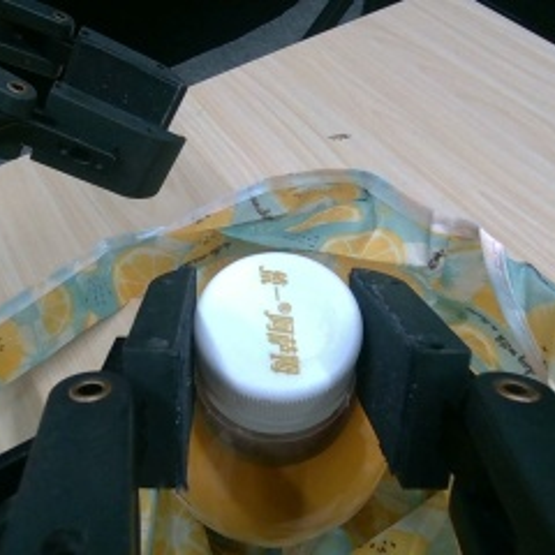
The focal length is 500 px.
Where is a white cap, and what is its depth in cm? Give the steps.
Location: (276, 322)
Edges: (278, 253), (278, 433)
Apparent span = 433 - 253 = 180 px
True span ≈ 2.7 cm
Distance = focal length * true span / apparent span = 500 * 2.7 / 180 = 7.5 cm
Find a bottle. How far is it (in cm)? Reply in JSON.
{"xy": [287, 468], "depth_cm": 8.3}
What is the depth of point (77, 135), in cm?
13.8
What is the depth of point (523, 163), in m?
0.338
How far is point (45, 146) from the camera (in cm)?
13.8
